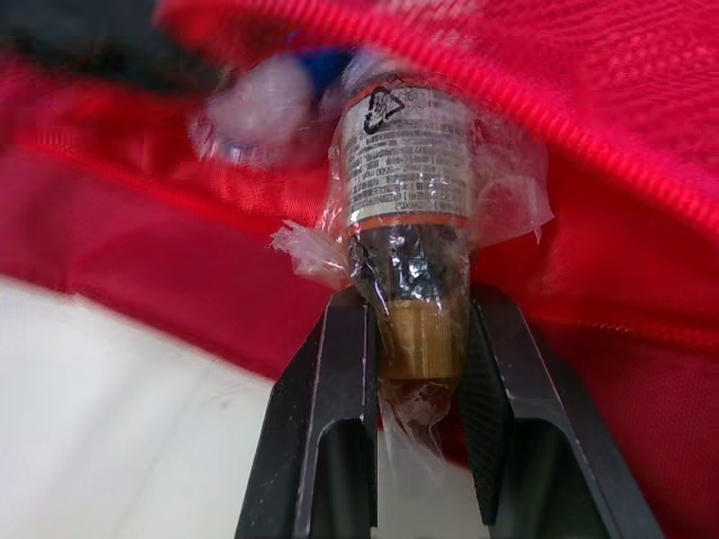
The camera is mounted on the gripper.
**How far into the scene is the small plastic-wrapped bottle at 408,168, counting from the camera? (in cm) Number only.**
7.7

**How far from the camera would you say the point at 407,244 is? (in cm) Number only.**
7.6

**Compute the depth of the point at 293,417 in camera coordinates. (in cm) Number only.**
6.0

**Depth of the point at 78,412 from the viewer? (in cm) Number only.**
11.0

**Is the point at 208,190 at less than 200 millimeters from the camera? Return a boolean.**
True

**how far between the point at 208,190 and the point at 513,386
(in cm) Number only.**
9.9

